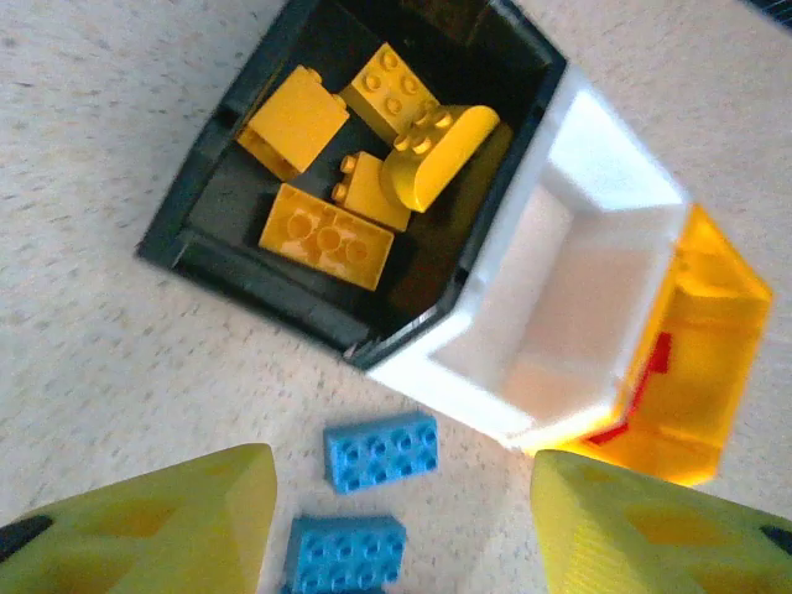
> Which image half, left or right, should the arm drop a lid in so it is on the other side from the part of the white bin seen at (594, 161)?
left
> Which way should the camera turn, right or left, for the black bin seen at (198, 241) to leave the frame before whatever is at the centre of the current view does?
right
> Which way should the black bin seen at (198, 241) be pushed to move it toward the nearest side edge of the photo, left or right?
left
